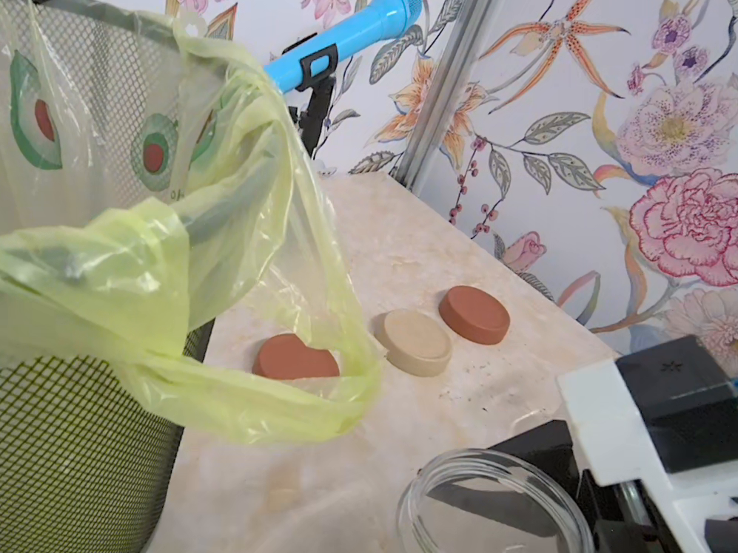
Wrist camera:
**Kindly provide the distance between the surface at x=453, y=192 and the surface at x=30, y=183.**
78.1 centimetres

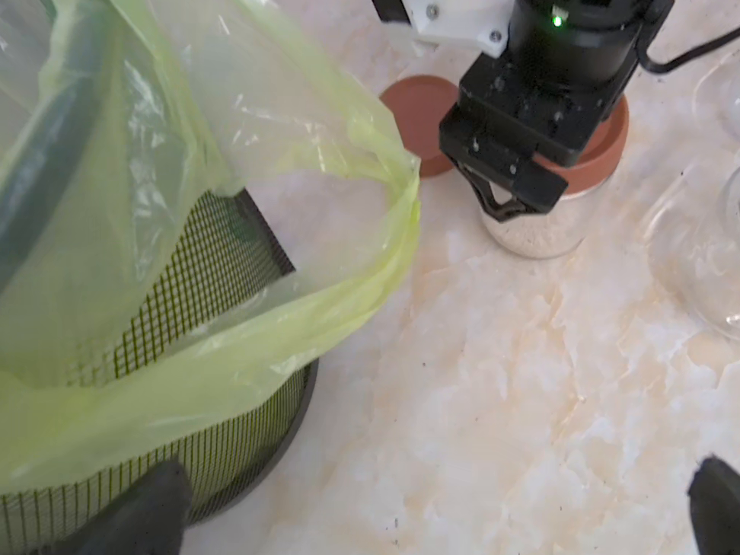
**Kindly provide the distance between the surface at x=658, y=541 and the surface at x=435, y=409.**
14.4 centimetres

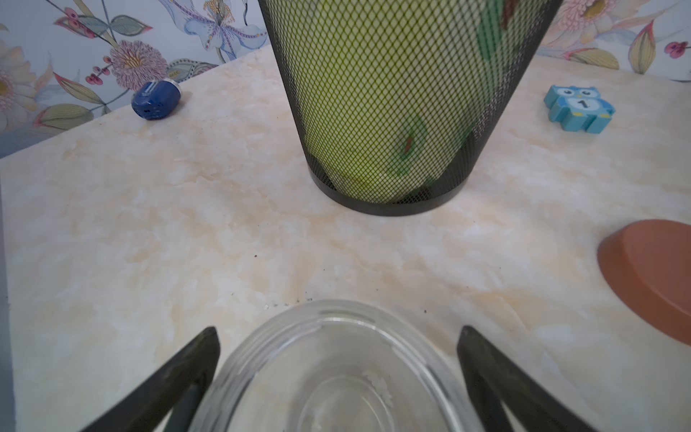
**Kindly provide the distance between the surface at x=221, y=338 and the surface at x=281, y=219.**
10.3 centimetres

